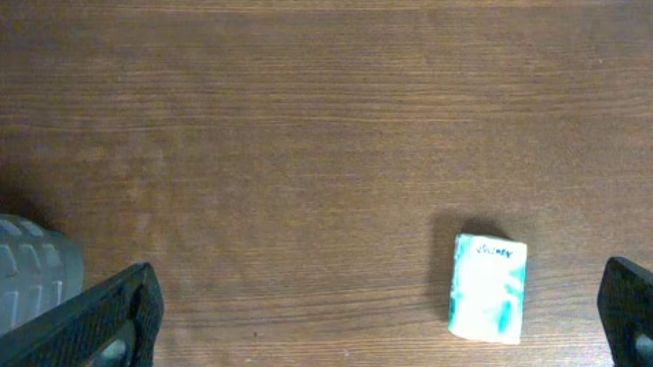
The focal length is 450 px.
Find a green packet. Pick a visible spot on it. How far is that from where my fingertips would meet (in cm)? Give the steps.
Where the fingertips would meet: at (379, 285), depth ~ 9.5 cm
Green packet: at (490, 257), depth ~ 34.5 cm
Forward = object depth - fingertip depth = 34.5 - 9.5 = 25.0 cm
Right of the fingertips ~ 8.3 cm
Down from the fingertips ~ 6.7 cm
Distance = sqrt(forward**2 + right**2 + down**2) = sqrt(25.0**2 + 8.3**2 + 6.7**2) = 27.2 cm
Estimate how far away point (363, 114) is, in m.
0.393
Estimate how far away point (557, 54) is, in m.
0.406
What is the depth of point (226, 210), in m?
0.376
